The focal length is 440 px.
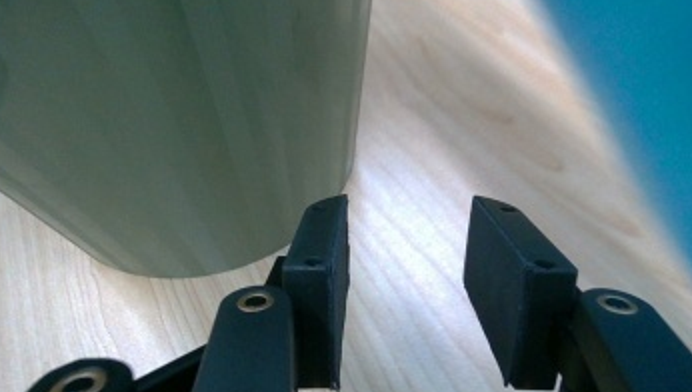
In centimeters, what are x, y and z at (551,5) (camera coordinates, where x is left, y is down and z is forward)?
(-15.9, -14.8, 33.4)

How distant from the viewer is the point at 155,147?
13.3 centimetres

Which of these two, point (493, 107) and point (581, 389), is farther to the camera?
point (493, 107)

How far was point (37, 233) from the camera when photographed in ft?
0.714

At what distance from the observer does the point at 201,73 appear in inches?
4.73

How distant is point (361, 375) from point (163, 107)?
12.2 cm

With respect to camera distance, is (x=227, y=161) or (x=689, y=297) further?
(x=689, y=297)

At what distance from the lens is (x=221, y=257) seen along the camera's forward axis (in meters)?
0.191

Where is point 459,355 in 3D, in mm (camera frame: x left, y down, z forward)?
(-47, 66, 175)

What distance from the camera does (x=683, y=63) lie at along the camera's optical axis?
0.278 m

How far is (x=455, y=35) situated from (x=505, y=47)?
0.036 meters

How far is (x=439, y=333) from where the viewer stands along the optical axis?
181 millimetres

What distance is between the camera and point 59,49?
0.103 meters

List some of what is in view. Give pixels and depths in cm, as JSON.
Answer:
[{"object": "blue bag", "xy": [685, 95], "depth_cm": 26.5}]

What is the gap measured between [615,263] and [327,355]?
181 mm

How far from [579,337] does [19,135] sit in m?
0.143

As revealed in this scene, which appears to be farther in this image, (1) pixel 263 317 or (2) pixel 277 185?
(2) pixel 277 185

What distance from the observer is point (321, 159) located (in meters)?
0.185
